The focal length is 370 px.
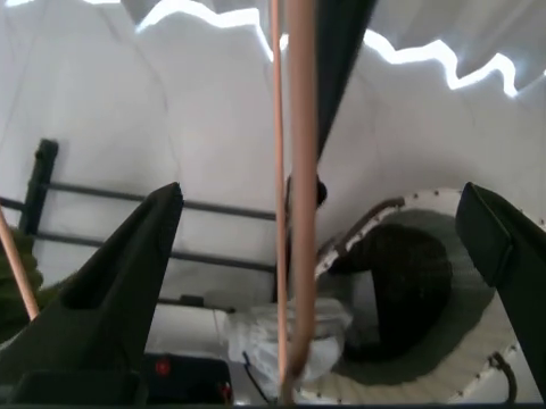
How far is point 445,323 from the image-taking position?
815 millimetres

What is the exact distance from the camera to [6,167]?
1.10m

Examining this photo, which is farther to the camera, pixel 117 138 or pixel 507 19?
pixel 117 138

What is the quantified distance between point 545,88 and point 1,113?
1.67m

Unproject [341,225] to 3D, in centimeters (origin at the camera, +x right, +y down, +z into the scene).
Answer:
(20.0, 6.2, 106.3)

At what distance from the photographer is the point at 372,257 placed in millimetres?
1015

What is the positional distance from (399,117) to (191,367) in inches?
35.07

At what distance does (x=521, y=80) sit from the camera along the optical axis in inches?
42.60

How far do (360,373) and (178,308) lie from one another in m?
0.40

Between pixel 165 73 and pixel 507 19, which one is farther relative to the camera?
pixel 165 73

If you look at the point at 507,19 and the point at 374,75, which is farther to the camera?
the point at 374,75

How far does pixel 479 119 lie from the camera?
110.9 cm

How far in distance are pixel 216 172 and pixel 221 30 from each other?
45.2cm

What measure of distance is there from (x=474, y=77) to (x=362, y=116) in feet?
1.24

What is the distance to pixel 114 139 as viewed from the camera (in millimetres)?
1114

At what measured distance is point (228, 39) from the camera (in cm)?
115.2

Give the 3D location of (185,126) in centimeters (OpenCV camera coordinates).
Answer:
(-25.7, -23.1, 111.6)

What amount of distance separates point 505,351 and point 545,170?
759mm

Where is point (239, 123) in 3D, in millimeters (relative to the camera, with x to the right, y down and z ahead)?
(-99, -243, 1116)

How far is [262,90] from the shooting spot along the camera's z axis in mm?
1130

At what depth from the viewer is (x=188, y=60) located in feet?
3.75
